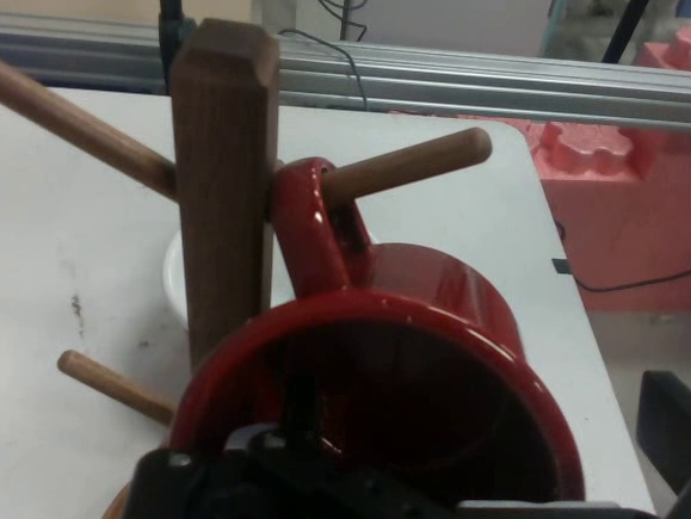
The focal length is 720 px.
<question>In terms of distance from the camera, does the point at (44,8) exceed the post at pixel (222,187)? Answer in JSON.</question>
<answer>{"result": true}</answer>
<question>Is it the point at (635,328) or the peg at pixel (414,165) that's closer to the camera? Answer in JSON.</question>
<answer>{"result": "peg at pixel (414,165)"}</answer>
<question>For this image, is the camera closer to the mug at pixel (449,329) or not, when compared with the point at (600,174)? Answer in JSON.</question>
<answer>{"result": true}</answer>
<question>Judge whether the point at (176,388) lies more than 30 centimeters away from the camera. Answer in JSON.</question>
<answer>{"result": true}</answer>
